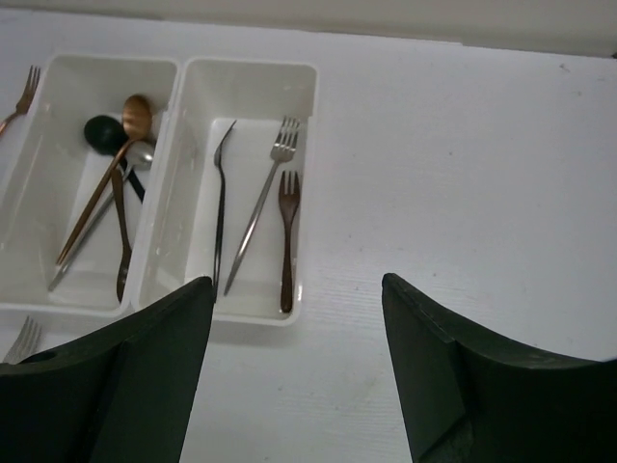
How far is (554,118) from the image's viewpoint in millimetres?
480

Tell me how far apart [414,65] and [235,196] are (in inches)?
11.63

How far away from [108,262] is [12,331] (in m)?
0.12

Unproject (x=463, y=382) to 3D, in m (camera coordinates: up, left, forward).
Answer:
(-0.027, -0.028, 0.070)

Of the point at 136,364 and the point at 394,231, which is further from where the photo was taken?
the point at 394,231

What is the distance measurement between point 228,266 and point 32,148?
225 mm

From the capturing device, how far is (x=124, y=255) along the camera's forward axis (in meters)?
0.41

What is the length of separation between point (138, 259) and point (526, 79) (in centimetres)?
51.9

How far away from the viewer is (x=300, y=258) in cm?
32.6

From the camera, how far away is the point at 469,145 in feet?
1.53

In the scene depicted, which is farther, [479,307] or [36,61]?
[36,61]

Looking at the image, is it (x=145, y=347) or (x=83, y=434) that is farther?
(x=145, y=347)

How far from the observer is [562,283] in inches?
16.30

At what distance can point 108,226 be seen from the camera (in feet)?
1.41

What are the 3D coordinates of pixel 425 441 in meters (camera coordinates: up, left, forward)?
(-0.052, -0.029, 0.094)

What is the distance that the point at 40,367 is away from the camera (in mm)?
64

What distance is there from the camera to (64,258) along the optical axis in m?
0.41
